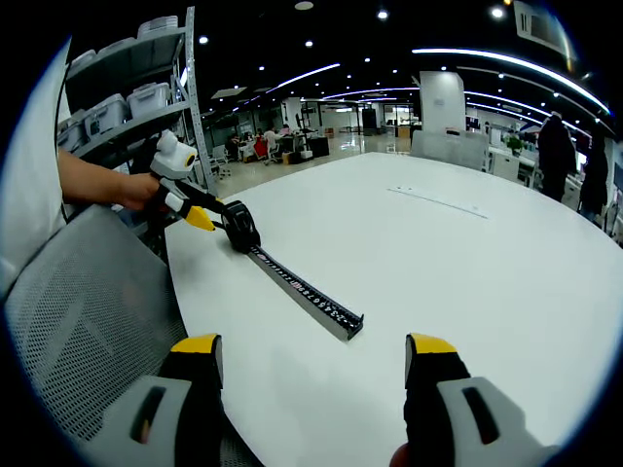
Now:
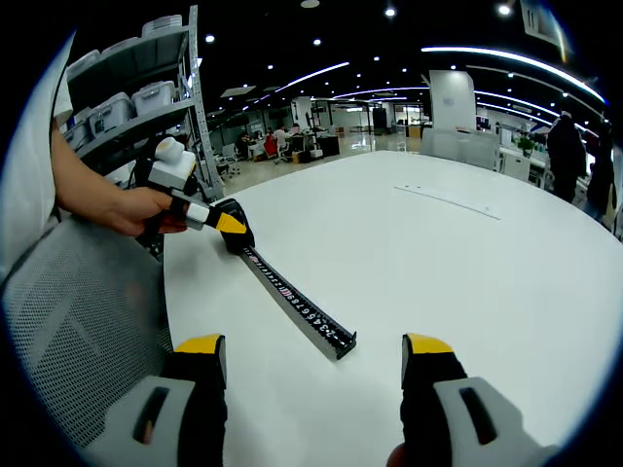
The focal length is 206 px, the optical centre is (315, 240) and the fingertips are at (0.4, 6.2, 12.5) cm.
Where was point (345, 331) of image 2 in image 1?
[353, 315]
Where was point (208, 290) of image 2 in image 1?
[219, 287]
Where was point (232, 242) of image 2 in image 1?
[239, 242]
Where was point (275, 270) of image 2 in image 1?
[284, 267]
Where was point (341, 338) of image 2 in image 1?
[350, 321]
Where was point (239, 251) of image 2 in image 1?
[247, 250]
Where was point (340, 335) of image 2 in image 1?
[349, 318]
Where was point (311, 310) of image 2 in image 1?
[322, 299]
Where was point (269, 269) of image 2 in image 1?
[277, 265]
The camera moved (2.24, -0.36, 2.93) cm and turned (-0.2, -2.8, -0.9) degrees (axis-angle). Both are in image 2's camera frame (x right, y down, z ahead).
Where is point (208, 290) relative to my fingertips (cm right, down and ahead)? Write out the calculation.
Same point in image 1: (219, 287)
Lens distortion: too large to triangulate
Depth by eye ~ 27.0 cm
Right of the camera ~ -15.7 cm
Down from the camera ~ 7.4 cm
Offset = (right, down, depth) - fingertips = (-15.7, 7.4, 27.0) - (0.4, 6.2, 12.5) = (-16.1, 1.2, 14.5) cm
Would the fingertips close on that exact spot? no
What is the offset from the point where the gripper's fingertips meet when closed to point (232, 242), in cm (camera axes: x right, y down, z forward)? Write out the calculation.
Same point in image 1: (239, 242)
Lens distortion: too large to triangulate
Depth by eye ~ 33.1 cm
Right of the camera ~ -14.1 cm
Down from the camera ~ 0.4 cm
Offset = (right, down, depth) - fingertips = (-14.1, 0.4, 33.1) - (0.4, 6.2, 12.5) = (-14.5, -5.8, 20.6) cm
Would the fingertips close on that exact spot? no
